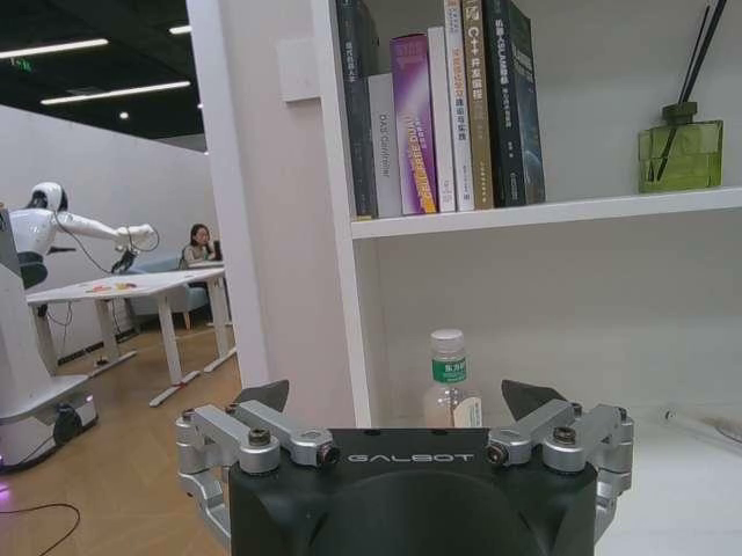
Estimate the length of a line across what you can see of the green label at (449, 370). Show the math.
Physical span ≈ 3.8 cm
Edges: (432, 371), (465, 370)
Span in pixels = √((465 - 432)² + (371 - 370)²) = 33 px
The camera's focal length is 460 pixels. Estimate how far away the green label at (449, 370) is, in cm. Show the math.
Depth = focal length · physical span / span in pixels = 460 · 3.8 / 33 = 53.0 cm
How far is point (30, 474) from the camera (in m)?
2.197
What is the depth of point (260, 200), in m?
0.744
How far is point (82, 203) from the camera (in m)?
4.066
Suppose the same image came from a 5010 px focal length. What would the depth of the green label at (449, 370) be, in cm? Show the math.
Depth = focal length · physical span / span in pixels = 5010 · 3.8 / 33 = 576.9 cm
